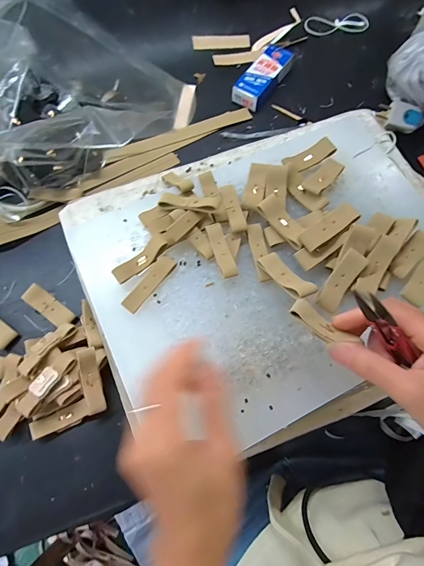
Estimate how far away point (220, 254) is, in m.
0.306
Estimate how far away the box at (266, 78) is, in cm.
46.0
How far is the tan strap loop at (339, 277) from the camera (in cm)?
29.9
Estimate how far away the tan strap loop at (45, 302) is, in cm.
34.3
